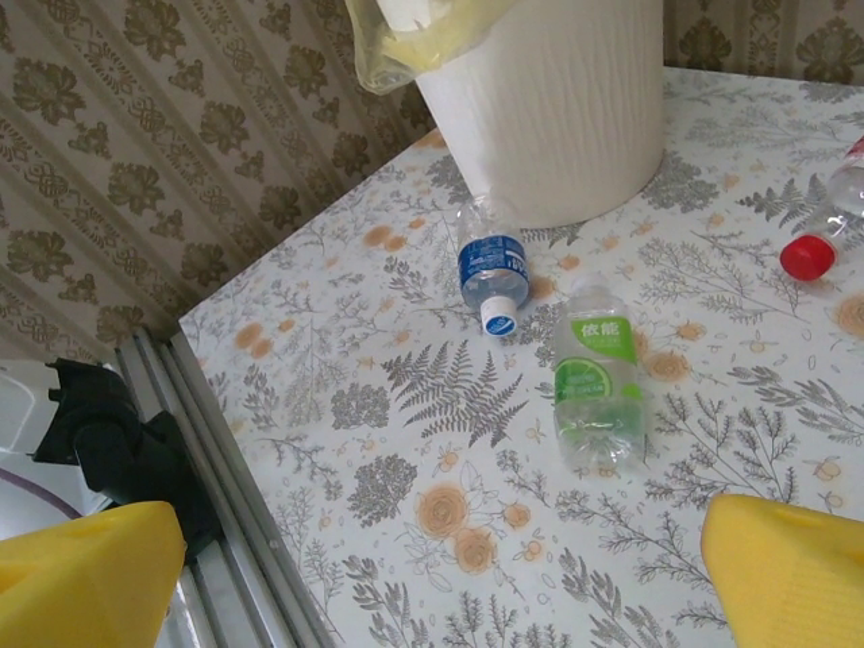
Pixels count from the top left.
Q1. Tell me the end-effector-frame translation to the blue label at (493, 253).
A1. Right 0.053 m, down 0.071 m and forward 0.385 m.

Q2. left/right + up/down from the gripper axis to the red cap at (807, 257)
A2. Right 0.272 m and down 0.045 m.

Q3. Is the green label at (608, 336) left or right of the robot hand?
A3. Right.

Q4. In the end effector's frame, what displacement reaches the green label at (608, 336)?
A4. Right 0.124 m, down 0.096 m and forward 0.266 m.

